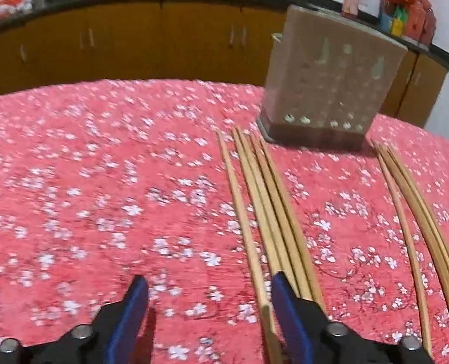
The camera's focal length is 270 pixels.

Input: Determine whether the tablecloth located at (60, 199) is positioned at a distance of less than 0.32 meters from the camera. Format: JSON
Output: {"answer": true}
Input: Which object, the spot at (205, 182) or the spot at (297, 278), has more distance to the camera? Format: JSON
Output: {"answer": "spot at (205, 182)"}
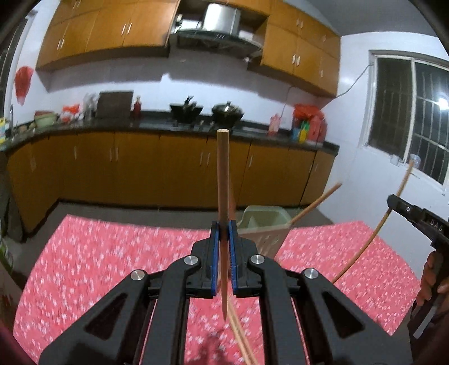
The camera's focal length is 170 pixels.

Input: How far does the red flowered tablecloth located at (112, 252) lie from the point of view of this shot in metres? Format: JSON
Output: {"answer_m": 0.321}
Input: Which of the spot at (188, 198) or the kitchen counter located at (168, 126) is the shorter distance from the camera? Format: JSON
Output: {"answer": "kitchen counter located at (168, 126)"}
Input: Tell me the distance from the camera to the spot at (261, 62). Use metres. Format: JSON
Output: {"answer_m": 1.378}
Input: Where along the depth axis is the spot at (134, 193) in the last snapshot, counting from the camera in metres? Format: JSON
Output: {"answer_m": 1.380}
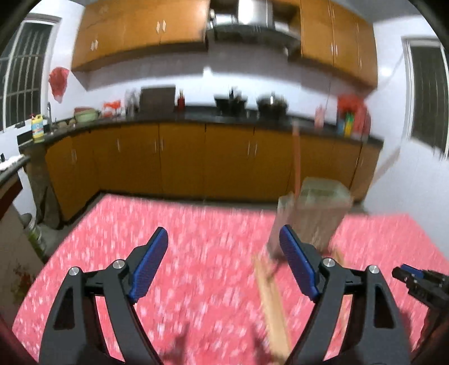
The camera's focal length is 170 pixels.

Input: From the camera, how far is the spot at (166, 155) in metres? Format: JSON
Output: {"answer_m": 1.386}
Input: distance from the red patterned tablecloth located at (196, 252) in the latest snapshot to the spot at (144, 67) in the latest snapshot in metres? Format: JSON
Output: {"answer_m": 2.070}
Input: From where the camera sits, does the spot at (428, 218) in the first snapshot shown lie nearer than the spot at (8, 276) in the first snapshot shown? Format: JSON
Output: {"answer": false}
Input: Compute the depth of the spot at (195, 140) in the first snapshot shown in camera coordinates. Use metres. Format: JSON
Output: {"answer_m": 0.266}
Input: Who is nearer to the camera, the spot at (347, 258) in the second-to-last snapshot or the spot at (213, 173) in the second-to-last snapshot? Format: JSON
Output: {"answer": "spot at (347, 258) in the second-to-last snapshot"}
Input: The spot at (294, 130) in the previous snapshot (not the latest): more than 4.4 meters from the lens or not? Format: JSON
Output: {"answer": false}
